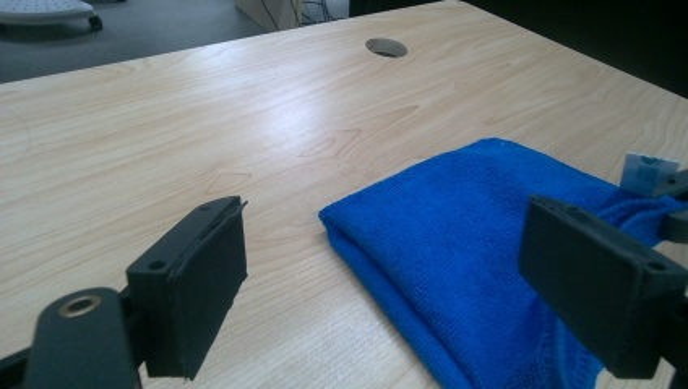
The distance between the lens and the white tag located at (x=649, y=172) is 16.7 centimeters.
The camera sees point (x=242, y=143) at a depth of 25.8 centimeters.
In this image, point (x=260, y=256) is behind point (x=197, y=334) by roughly 12.4 centimeters.
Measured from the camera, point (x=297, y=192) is 23.2 centimeters away.
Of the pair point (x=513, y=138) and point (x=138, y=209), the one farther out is point (x=513, y=138).
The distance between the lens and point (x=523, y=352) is 15.8 centimeters.
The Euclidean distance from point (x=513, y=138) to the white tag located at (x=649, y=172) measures 14.7 centimeters.
